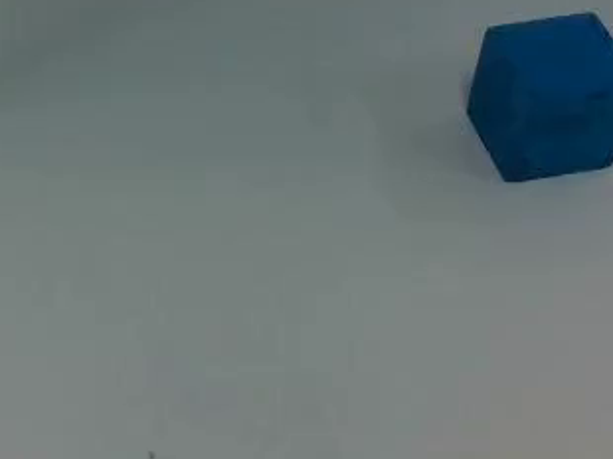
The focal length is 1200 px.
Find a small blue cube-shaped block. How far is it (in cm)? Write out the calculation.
Pixel: (558, 91)
Edge pixels: (543, 21), (567, 173)
Apparent size = √((567 − 543)² + (173 − 21)²) = 154 px
Real size ≈ 6.7 cm
Depth = focal length × real size ÷ apparent size = 1200 × 6.7 ÷ 154 = 52.2 cm
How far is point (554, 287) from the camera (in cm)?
49.9
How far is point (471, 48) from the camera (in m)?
0.595
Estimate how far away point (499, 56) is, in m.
0.519
